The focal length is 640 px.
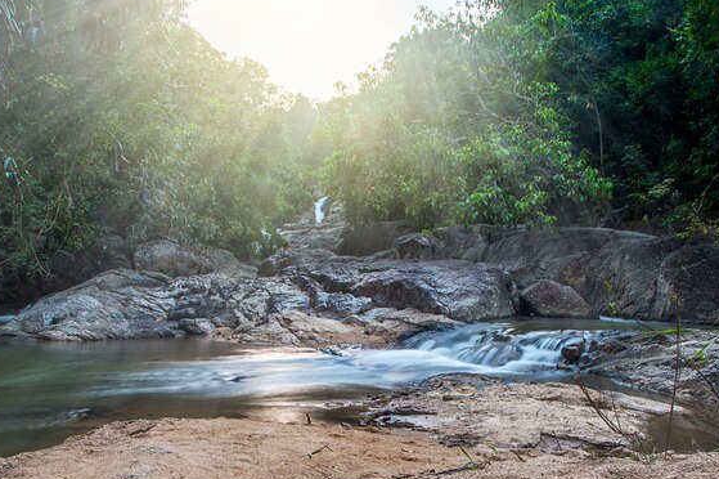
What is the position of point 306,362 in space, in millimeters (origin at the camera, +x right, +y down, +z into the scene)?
(-803, 1872, 9687)

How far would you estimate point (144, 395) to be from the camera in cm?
751

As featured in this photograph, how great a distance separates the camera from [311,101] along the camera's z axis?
204 ft

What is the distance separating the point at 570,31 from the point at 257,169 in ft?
40.5

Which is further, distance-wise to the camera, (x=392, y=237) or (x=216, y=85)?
(x=216, y=85)

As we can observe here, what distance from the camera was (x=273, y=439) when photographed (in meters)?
4.83

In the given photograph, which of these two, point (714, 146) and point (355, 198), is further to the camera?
point (355, 198)

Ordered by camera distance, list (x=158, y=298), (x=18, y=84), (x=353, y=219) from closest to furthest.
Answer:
(x=18, y=84) < (x=158, y=298) < (x=353, y=219)

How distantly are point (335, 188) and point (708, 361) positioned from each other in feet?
52.2

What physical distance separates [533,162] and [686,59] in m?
4.18

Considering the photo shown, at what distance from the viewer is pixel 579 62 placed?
1925 cm

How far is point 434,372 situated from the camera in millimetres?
8967

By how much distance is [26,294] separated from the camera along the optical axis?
18.9 metres

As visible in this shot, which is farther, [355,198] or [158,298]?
[355,198]

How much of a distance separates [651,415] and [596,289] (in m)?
8.32

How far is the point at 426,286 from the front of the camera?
13.1 metres

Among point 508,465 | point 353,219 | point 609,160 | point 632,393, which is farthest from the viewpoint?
point 353,219

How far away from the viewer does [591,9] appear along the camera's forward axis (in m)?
19.5

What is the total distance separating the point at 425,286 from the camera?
13.1 meters

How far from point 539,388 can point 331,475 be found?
11.8 feet

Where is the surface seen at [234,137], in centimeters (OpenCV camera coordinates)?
(-458, -375, 2347)

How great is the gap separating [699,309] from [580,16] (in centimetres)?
1119

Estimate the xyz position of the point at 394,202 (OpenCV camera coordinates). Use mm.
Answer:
(1164, -1227, 21336)
